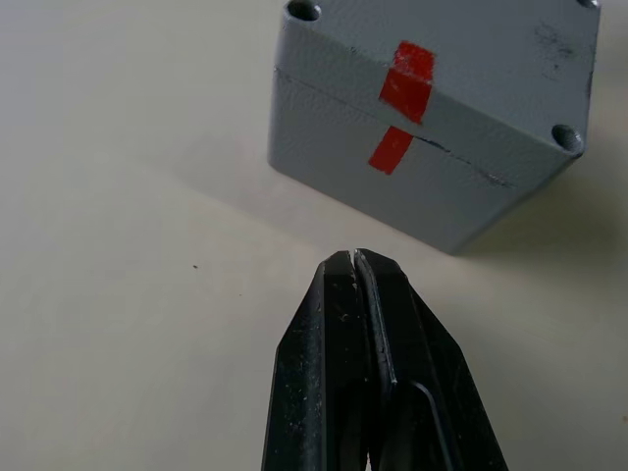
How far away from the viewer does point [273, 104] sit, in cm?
Approximately 10.8 centimetres
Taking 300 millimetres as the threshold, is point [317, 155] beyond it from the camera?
No
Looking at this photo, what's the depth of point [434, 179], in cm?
Approximately 10.8 centimetres
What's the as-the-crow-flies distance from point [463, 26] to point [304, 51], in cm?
Approximately 4.2 centimetres
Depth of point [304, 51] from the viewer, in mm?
Approximately 90 millimetres
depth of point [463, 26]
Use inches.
Approximately 3.8 inches
